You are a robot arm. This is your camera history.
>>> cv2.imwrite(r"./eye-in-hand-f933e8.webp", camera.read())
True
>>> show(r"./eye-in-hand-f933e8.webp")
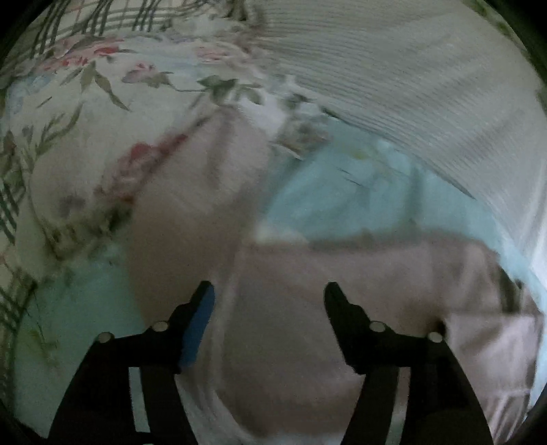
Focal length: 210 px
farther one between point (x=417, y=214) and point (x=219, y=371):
point (x=417, y=214)
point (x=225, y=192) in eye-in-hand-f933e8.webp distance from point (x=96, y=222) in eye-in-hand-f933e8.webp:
5.7 inches
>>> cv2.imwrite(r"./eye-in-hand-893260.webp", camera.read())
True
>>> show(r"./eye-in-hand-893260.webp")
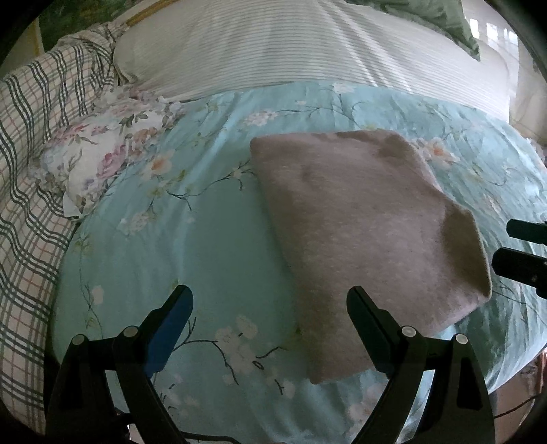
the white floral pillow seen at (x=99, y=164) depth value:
14.5 inches
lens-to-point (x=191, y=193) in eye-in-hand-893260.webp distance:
12.7 inches
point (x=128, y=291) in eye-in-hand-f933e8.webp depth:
5.8 inches
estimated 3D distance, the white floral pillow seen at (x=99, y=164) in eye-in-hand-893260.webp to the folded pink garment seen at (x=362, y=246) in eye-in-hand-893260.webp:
21.7 inches
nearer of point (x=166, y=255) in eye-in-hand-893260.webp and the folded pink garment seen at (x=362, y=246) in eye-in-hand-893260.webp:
the folded pink garment seen at (x=362, y=246) in eye-in-hand-893260.webp
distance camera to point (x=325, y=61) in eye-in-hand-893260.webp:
16.0 inches
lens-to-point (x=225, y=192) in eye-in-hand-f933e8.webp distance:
8.6 inches
